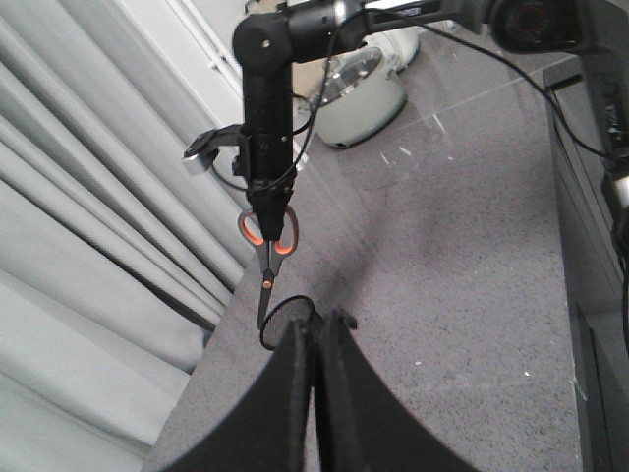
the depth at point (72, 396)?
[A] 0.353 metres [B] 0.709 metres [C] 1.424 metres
B
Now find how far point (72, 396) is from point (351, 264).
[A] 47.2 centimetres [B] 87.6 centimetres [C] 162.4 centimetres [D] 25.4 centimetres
A
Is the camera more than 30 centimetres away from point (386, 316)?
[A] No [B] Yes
B
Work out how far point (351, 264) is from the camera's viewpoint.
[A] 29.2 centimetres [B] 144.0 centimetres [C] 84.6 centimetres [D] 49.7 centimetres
C
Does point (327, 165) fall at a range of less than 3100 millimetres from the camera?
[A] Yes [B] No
A
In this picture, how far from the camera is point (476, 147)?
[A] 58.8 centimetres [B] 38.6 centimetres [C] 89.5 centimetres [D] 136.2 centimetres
C
